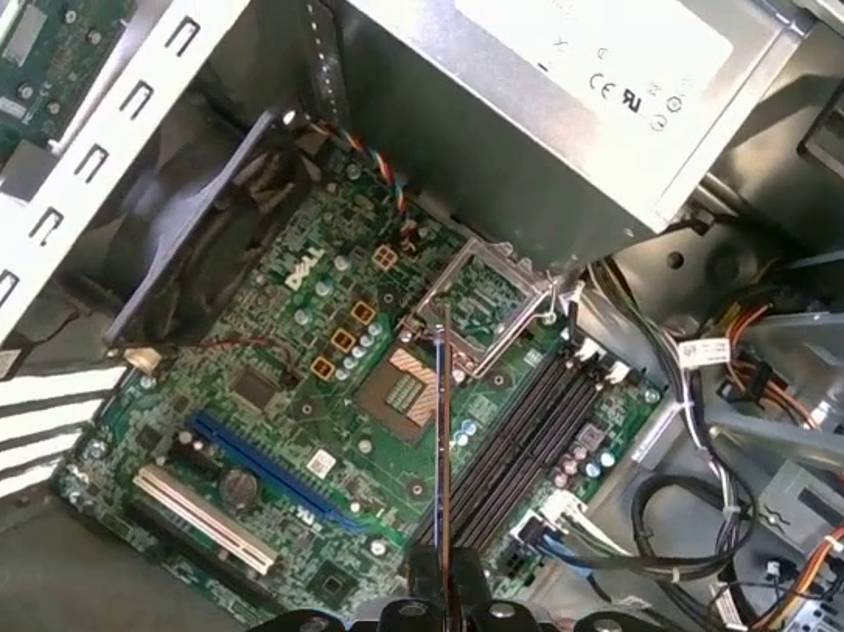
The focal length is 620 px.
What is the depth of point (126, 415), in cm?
33.5
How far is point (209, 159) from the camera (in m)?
0.192
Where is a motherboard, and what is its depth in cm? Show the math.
Location: (263, 468)
Opposite edges: (232, 612), (499, 245)
Span in pixels = √((499 − 232)² + (612 − 245)²) = 454 px
True span ≈ 24.7 cm
Distance = focal length × true span ÷ span in pixels = 620 × 24.7 ÷ 454 = 33.7 cm
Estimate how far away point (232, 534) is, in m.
0.325
